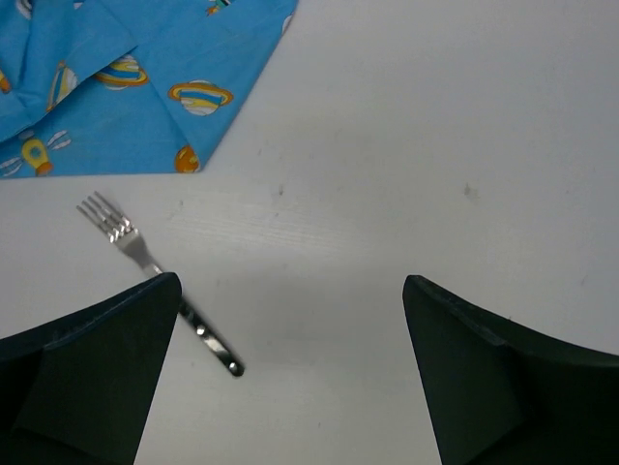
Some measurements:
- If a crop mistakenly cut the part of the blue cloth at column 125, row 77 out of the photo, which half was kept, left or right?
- Right.
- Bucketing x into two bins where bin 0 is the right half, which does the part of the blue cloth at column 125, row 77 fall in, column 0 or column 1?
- Column 1.
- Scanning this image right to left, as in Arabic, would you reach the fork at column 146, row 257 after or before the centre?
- After.
